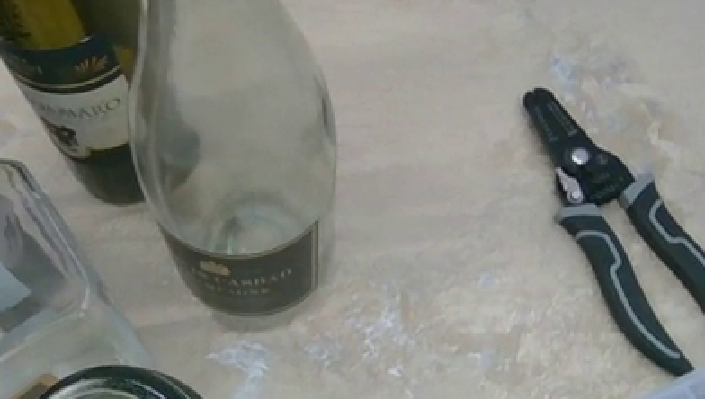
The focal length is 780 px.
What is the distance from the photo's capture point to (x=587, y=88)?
48.6 centimetres

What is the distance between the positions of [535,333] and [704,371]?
0.256ft

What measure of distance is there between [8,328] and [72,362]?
0.040 meters

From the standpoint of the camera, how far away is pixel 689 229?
0.449 m

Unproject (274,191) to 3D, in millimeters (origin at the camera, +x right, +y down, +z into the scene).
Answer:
(-31, -3, 295)

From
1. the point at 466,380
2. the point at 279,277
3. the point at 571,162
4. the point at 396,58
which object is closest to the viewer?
the point at 279,277

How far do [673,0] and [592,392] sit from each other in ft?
0.822

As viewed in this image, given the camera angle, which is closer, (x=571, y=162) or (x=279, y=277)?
(x=279, y=277)

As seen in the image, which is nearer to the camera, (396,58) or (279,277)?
(279,277)

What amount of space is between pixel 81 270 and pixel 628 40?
38.1 centimetres

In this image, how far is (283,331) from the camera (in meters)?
0.412

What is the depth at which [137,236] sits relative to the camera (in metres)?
0.433

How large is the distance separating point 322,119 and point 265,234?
52 millimetres

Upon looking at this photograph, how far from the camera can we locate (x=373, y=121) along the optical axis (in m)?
0.472

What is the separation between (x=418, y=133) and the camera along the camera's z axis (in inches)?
18.48

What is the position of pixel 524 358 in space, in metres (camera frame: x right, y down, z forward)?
(0.085, 0.082, 0.413)

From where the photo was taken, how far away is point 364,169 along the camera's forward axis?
0.458 meters

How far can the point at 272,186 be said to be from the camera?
29.3 centimetres

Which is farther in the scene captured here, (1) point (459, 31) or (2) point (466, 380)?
(1) point (459, 31)

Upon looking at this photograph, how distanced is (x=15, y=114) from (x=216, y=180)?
9.69 inches

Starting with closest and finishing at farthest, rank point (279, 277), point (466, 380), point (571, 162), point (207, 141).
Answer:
point (207, 141) < point (279, 277) < point (466, 380) < point (571, 162)

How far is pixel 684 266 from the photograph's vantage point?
429mm

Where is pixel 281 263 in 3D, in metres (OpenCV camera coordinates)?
(-0.032, 0.028, 0.336)
